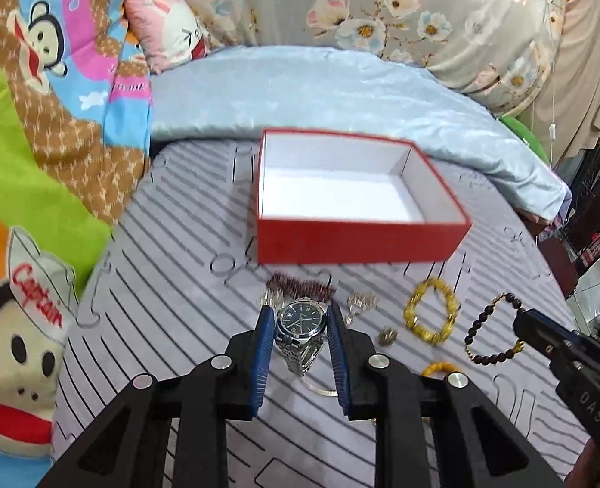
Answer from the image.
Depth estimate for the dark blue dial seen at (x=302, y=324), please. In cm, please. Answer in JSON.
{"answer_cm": 12.2}

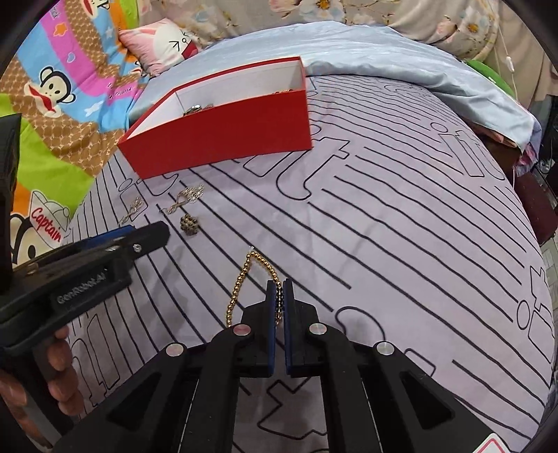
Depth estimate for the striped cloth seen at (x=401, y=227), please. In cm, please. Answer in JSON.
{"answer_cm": 14.6}

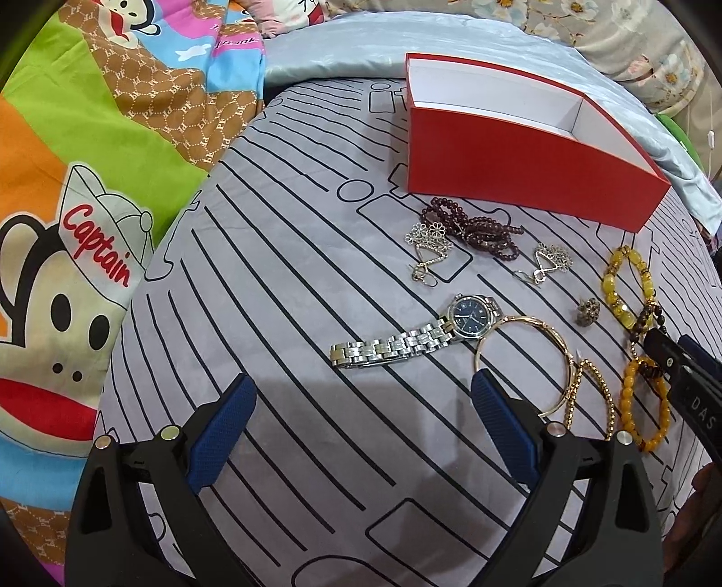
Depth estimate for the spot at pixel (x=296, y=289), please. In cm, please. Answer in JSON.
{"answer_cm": 15.2}

